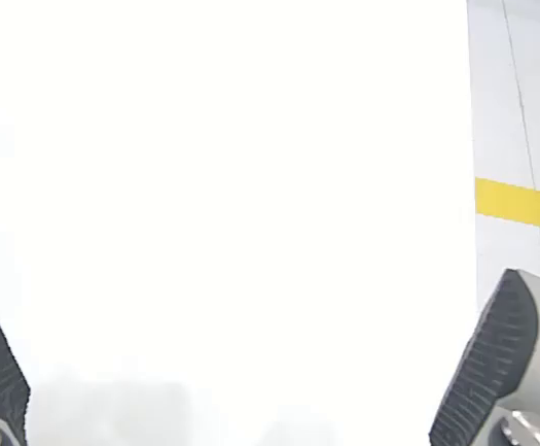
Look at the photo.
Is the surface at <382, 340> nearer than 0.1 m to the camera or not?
nope
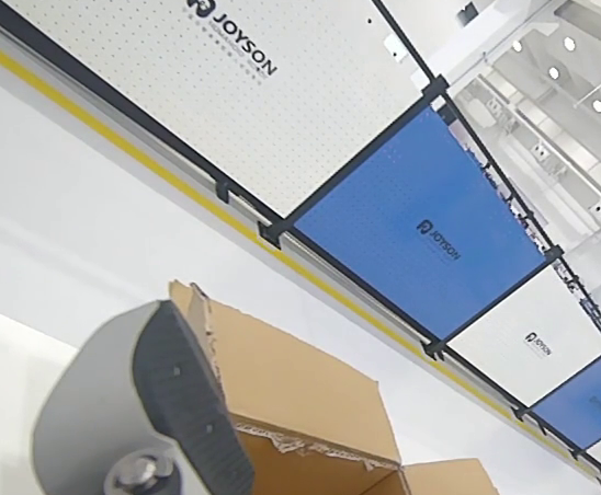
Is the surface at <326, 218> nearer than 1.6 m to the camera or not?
nope
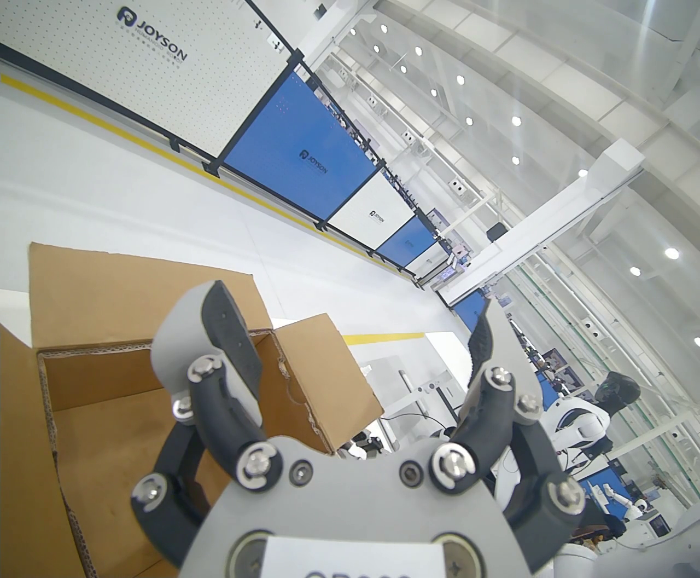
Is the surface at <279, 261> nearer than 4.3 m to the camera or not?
yep
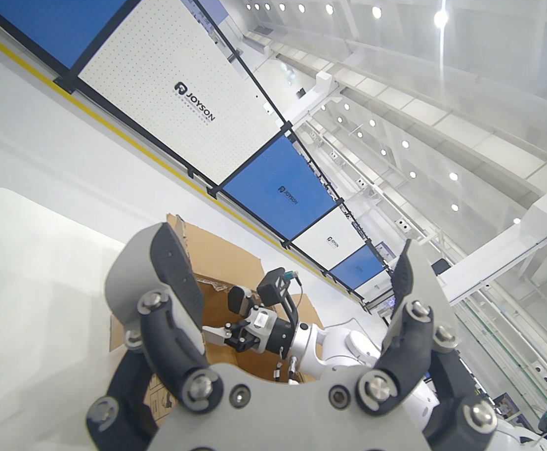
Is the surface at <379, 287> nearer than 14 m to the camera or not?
yep
